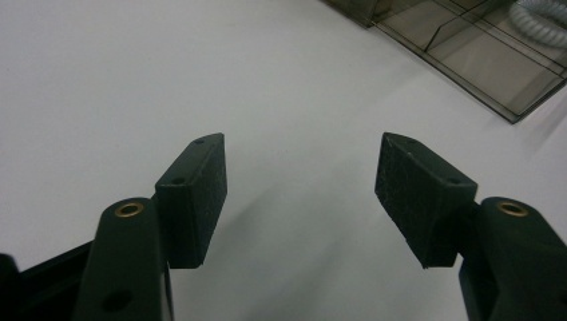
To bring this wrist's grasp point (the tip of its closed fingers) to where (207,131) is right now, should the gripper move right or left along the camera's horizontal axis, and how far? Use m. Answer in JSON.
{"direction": "left", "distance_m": 0.040}

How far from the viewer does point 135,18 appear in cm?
18.2

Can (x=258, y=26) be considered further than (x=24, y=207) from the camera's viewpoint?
Yes

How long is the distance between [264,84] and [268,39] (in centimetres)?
4.3

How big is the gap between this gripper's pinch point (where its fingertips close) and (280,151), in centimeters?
2.7

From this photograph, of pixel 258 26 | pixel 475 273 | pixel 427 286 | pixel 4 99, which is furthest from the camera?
pixel 258 26

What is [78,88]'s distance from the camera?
14.3 cm

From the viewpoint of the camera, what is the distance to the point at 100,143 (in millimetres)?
126

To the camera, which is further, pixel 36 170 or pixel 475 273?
pixel 36 170

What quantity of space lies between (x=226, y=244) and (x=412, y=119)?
0.374ft

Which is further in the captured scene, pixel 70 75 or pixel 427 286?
pixel 70 75

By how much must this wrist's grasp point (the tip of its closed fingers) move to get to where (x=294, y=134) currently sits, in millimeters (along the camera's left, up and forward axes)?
(-1, 8, 32)

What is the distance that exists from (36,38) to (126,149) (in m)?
0.101

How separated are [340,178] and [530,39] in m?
0.205

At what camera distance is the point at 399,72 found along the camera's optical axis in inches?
6.92

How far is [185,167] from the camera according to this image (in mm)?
76

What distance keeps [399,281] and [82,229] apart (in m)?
0.117

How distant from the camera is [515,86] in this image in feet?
0.588

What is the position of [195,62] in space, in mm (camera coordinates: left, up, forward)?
(50, 56, 163)

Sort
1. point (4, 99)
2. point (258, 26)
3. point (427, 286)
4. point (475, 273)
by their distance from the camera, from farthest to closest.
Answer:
point (258, 26) > point (4, 99) > point (427, 286) > point (475, 273)

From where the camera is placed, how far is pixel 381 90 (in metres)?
0.165

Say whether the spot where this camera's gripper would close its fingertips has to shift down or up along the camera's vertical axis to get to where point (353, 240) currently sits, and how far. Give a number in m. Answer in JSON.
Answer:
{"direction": "down", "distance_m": 0.035}

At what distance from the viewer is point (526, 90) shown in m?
0.178

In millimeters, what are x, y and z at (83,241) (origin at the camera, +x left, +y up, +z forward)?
(71, -29, 102)

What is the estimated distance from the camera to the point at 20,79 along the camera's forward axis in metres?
0.143

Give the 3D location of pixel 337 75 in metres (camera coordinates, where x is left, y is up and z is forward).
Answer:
(-0.031, 0.050, 0.169)

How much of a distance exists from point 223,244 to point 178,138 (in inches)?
2.15
